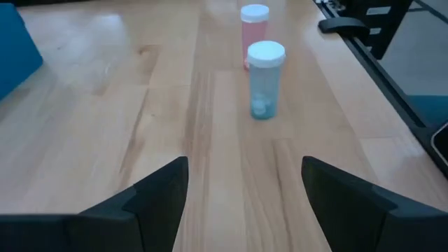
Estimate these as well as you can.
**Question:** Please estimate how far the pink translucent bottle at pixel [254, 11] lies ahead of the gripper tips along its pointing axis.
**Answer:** Counting only the direction the gripper points, the pink translucent bottle at pixel [254, 11] is ahead of the jaw tips by 13.6 centimetres.

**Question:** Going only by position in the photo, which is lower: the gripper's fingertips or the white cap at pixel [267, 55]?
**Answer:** In the photo, the gripper's fingertips appear lower than the white cap at pixel [267, 55].

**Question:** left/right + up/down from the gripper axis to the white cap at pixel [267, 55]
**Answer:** To line the gripper up with the white cap at pixel [267, 55] in its own frame, it should move 1.8 centimetres right and 4.9 centimetres up.

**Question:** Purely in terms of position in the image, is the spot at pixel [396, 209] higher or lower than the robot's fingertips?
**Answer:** In the image, the spot at pixel [396, 209] appears lower than the robot's fingertips.

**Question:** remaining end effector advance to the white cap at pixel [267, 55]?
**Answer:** The forward distance from the fingertips along the tool axis to the white cap at pixel [267, 55] is 6.7 centimetres.

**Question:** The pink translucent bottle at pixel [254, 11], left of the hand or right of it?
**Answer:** To line up with the pink translucent bottle at pixel [254, 11], the gripper must shift right.

